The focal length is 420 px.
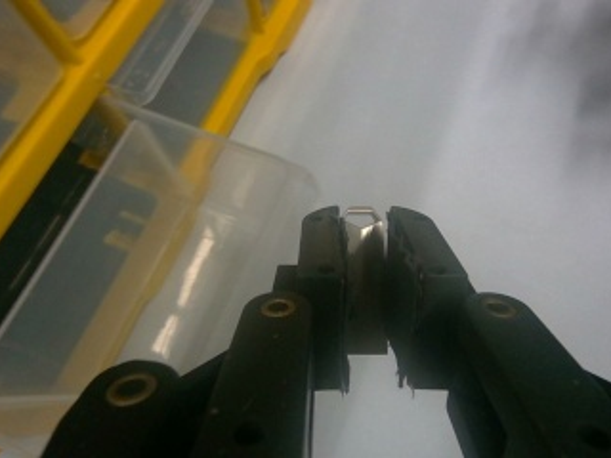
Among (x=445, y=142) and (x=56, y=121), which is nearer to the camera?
(x=56, y=121)

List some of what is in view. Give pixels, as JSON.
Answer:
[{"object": "clear drawer", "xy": [140, 258]}]

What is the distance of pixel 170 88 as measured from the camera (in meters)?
0.214

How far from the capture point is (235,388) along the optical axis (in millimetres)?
56

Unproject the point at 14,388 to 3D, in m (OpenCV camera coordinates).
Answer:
(-0.102, 0.056, 0.150)

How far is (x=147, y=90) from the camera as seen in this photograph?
0.173 meters

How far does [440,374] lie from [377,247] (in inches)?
1.18

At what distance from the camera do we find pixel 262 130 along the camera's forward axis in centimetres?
27.8

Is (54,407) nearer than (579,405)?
No

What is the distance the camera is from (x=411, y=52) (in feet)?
0.960

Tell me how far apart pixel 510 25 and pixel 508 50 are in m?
0.024

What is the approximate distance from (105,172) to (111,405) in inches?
4.74

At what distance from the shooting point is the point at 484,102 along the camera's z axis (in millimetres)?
274

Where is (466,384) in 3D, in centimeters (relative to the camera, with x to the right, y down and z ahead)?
(2.7, 2.6, 6.8)

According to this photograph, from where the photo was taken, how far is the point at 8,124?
0.454ft

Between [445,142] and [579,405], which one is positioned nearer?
[579,405]

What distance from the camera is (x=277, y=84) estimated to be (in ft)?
0.952
